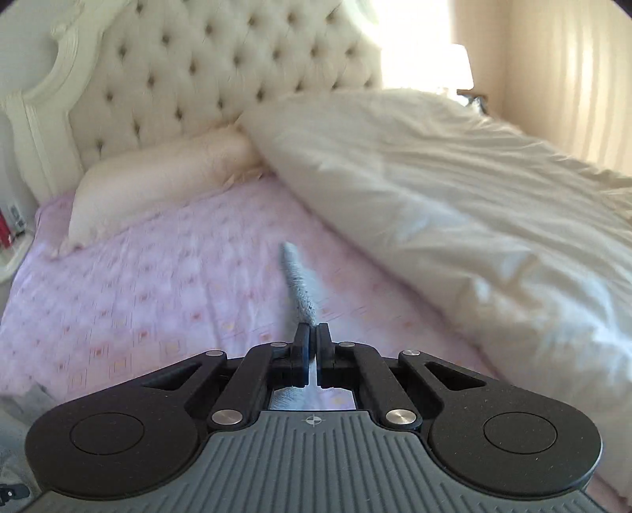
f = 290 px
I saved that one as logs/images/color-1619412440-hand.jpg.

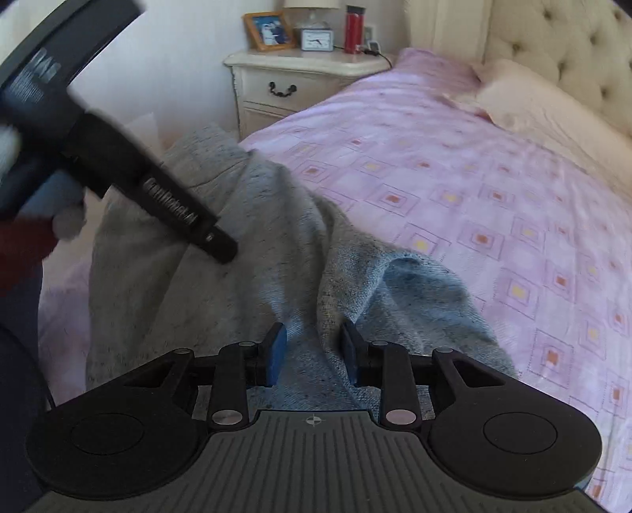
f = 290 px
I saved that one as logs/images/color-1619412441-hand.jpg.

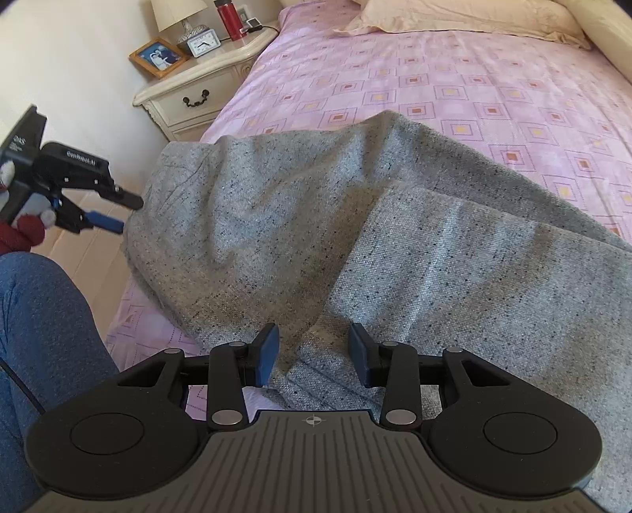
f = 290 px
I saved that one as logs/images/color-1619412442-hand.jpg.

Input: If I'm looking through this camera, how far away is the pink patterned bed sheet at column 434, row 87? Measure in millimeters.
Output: roughly 283 mm
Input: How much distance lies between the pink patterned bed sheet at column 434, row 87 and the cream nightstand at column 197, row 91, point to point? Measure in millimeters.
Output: roughly 787 mm
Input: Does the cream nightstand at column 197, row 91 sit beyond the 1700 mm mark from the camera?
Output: no
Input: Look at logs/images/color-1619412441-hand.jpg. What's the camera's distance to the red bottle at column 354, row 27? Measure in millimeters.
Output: roughly 699 mm
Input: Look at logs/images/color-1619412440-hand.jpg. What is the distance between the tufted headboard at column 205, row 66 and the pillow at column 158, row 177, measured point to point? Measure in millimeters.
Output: roughly 469 mm
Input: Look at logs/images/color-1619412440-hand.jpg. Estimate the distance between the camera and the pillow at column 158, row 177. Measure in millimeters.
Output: roughly 647 mm
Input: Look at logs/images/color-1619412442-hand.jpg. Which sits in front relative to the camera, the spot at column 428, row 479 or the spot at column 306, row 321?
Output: the spot at column 428, row 479
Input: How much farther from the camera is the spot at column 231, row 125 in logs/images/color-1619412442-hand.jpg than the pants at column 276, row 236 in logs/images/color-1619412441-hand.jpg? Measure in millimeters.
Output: 180 mm
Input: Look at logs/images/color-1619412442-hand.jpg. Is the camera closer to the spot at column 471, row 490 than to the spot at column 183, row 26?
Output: yes
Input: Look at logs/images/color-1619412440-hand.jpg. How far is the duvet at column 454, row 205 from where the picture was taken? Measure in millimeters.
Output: roughly 435 mm
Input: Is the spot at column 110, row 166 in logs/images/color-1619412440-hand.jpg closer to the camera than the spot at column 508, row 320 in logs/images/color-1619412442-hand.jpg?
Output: no
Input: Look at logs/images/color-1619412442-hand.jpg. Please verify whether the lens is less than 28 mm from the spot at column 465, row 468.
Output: no
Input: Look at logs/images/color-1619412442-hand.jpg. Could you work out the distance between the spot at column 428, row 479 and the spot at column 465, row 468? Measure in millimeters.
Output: roughly 8 mm
